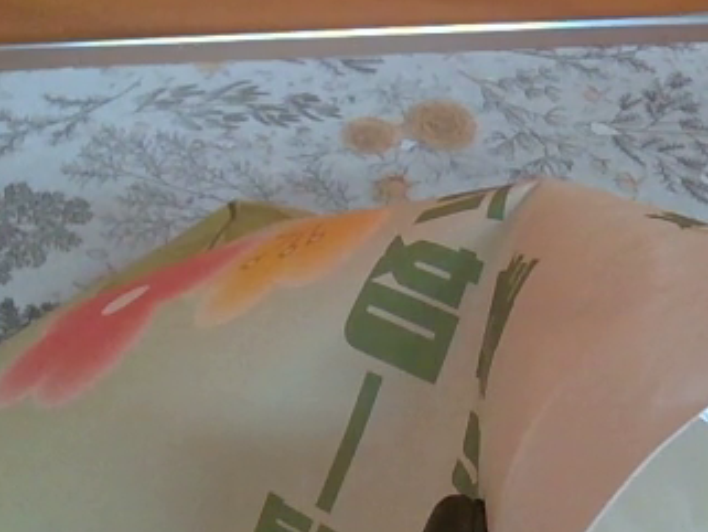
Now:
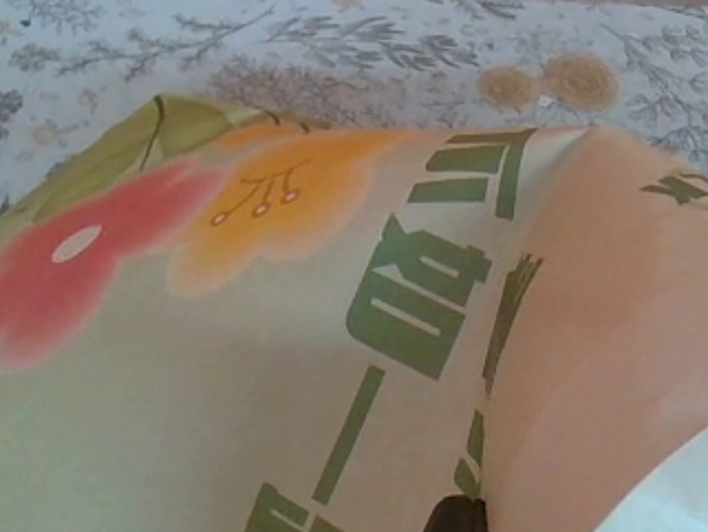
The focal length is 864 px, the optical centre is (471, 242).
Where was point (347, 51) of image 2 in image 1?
[214, 115]
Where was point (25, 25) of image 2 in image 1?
out of view
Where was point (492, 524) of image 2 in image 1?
on the gripper
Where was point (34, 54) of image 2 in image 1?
out of view
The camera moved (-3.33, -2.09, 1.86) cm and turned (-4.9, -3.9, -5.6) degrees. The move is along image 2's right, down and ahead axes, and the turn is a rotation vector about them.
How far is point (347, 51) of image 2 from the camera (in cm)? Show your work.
Same point in image 1: (214, 115)
Lens distortion: small
Corrected for the turn = (214, 115) rotated by (4.9, 3.9, 5.6) degrees = (290, 20)
Shift in x = 290 - 347 = -57 px
Pixels from centre = 290 - 471 = -181 px
Depth = (focal length * move right - pixels from centre * move ahead) / shift = (864 * (-3.33) - (-181) * 1.86) / (-57) = (-2877.12 - (-336.66)) / (-57) = -2540.46 / (-57) = 44.6 cm
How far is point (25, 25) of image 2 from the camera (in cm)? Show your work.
Same point in image 1: out of view, so can't triangulate
Estimated depth: about 42.1 cm
